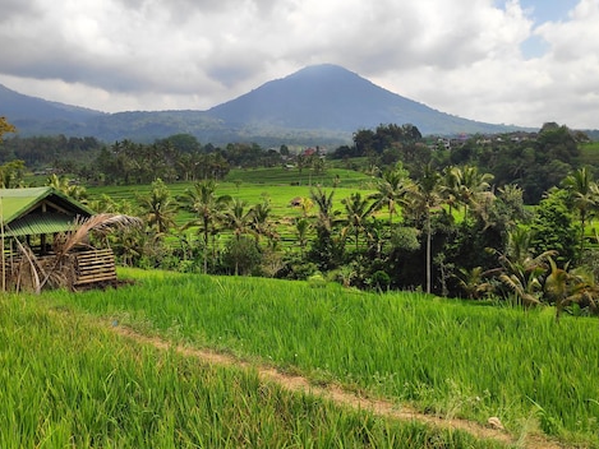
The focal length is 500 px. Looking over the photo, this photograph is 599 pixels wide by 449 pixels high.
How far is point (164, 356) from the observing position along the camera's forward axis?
199 inches

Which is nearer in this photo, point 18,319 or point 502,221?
point 18,319

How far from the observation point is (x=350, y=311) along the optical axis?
8318 millimetres

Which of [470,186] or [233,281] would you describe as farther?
[470,186]

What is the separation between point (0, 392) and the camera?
3657 millimetres

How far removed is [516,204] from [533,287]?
6.91 metres

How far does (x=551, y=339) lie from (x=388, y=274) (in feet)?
85.2

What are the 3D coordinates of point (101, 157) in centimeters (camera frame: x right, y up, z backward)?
(-3061, 1036, -7535)

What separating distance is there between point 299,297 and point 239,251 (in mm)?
21451

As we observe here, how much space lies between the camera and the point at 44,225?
41.5ft

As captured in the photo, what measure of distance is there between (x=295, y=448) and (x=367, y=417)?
2.42 ft

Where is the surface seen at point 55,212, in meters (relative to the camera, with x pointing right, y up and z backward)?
(-6.72, 0.33, -13.35)

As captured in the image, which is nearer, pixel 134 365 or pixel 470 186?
pixel 134 365

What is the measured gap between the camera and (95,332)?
241 inches

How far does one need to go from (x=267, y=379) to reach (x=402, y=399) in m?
1.27

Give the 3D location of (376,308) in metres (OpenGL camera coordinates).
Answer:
(1.29, -1.42, -8.54)

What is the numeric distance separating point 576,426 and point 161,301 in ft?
23.1

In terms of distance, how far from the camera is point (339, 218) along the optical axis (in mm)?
35586

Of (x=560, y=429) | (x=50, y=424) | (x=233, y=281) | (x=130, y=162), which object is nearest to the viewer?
(x=50, y=424)

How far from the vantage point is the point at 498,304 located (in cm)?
1001

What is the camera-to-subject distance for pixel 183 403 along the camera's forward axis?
3828mm

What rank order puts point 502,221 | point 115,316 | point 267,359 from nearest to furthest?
point 267,359
point 115,316
point 502,221

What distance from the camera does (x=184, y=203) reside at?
35.8 m
